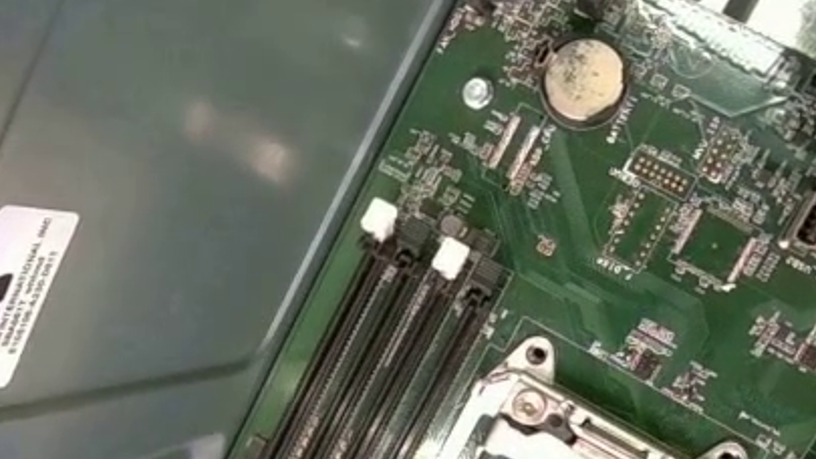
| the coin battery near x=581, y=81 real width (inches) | 0.8 |
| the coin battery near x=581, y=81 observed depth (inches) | 7.8 |
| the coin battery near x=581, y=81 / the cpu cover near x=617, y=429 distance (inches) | 3.5 |
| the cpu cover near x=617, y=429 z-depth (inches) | 8.0 |
